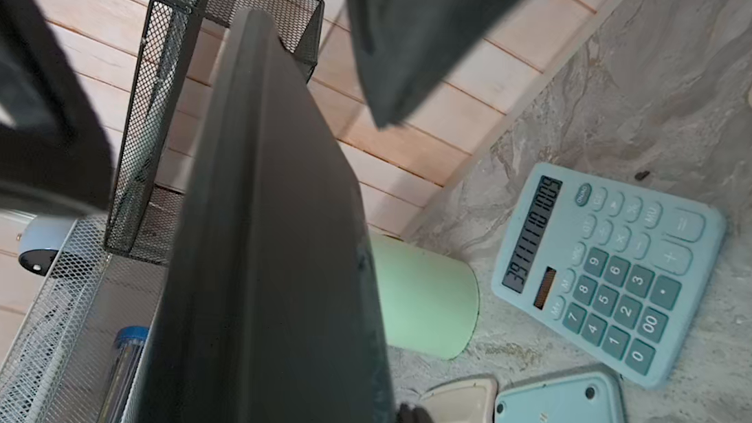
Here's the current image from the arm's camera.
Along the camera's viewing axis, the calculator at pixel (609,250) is 0.33 metres out.
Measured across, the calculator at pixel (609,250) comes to 0.15 metres.
